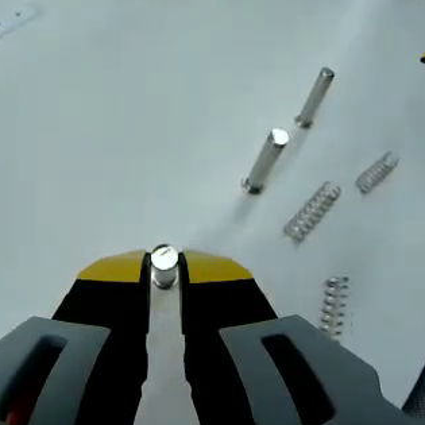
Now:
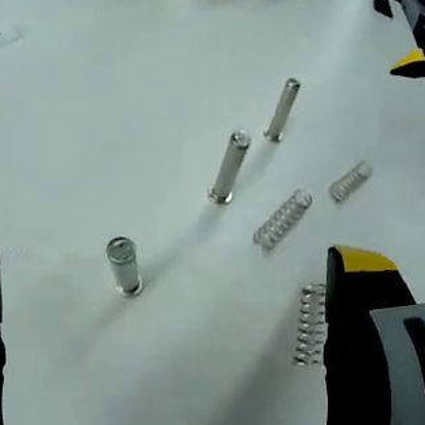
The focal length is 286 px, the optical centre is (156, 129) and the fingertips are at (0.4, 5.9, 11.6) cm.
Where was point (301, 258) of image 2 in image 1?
[328, 250]
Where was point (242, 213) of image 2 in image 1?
[273, 204]
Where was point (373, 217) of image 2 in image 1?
[395, 209]
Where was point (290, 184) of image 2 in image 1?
[319, 174]
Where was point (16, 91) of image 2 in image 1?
[40, 75]
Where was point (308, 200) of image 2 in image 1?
[336, 192]
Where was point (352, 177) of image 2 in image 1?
[379, 168]
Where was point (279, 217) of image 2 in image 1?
[309, 210]
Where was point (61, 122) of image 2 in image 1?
[89, 108]
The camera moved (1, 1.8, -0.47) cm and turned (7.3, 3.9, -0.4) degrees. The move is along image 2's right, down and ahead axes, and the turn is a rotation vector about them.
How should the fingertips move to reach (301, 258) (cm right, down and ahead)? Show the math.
Match in image 1: (328, 250)
Lens distortion: too large to triangulate
Estimated depth ≈ 15.7 cm
Right of the camera ≈ 9.6 cm
Down from the camera ≈ 8.5 cm
Offset = (right, down, depth) − fingertips = (9.6, 8.5, 15.7) − (0.4, 5.9, 11.6) = (9.2, 2.6, 4.1) cm
If I closed now, would that point be between the fingertips? no
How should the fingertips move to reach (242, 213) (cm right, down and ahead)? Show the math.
Match in image 1: (273, 204)
Lens distortion: large, but it mostly cancels out here
Without the rotation = (273, 204) rotated by (-7.3, -3.9, 0.4) degrees = (255, 243)
Disparity in y = 243 − 213 = 30 px
Pixels from centre = 243 − 129 = 114 px
Depth = (focal length × move down − pixels from centre × move ahead) ÷ disparity = (286 × 1.8 − 114 × (-0.47)) ÷ 30 = (514.8 − (-53.58)) ÷ 30 = 568.38 ÷ 30 = 18.9 cm
Right of the camera ≈ 6.1 cm
Down from the camera ≈ 6.0 cm
Offset = (right, down, depth) − fingertips = (6.1, 6.0, 18.9) − (0.4, 5.9, 11.6) = (5.7, 0.1, 7.3) cm
If I closed now, would that point be between the fingertips? no
